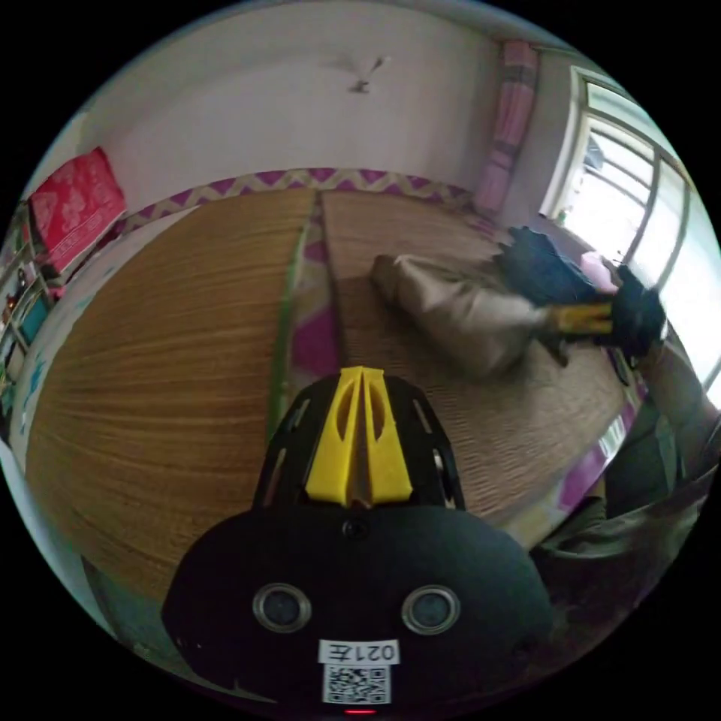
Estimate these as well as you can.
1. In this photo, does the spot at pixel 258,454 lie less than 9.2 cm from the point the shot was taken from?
Nope
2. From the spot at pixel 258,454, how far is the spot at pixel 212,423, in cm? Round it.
8 cm
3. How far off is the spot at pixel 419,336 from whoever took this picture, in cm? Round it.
38 cm
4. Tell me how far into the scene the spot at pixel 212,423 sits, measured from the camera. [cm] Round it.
24 cm
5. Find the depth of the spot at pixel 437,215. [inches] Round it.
42 in
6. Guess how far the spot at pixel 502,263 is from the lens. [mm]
627 mm
